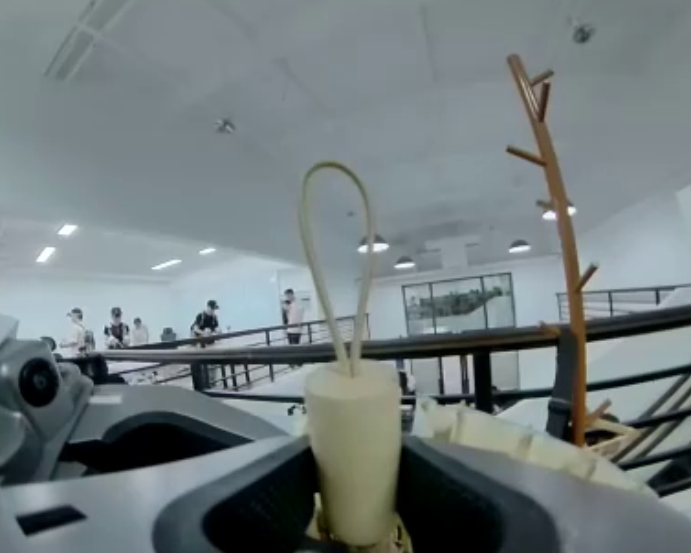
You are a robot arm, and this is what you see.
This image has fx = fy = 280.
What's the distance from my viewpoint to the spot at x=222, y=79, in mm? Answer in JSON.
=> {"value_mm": 2355}
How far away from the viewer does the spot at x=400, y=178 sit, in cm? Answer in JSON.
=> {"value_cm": 453}
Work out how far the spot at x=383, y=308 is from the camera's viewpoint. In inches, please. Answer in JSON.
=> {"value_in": 253}
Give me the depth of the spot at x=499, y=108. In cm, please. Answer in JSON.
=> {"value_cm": 297}
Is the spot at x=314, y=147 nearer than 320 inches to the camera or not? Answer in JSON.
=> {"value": true}
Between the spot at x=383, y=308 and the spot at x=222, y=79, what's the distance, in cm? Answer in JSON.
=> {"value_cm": 535}
